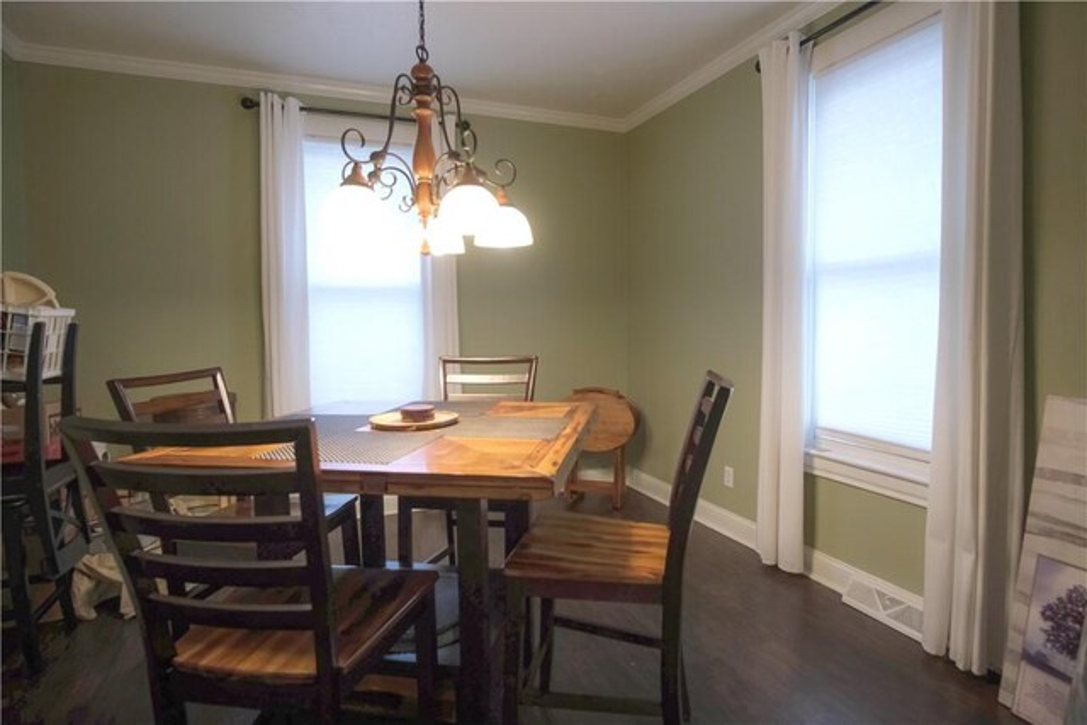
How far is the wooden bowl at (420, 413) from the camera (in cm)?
179.2
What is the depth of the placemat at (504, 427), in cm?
171.9
